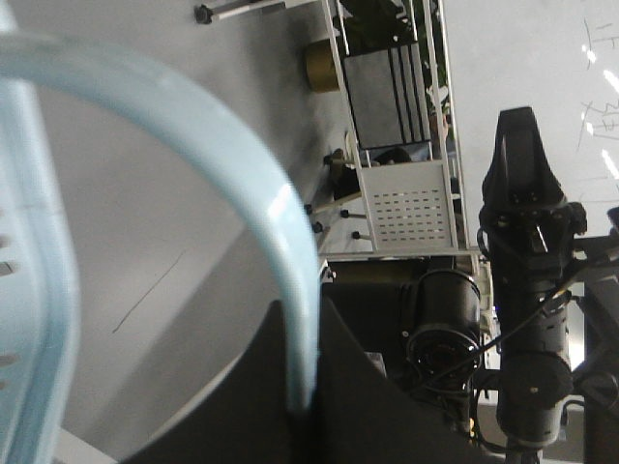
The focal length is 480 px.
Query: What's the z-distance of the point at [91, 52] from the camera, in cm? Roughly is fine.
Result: 8 centimeters.
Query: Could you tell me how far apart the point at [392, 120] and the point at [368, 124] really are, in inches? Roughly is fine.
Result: 4 inches.
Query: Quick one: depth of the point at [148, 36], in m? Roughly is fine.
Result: 1.47 meters.
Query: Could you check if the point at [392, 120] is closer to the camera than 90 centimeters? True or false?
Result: False.
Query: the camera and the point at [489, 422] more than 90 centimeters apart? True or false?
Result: False.
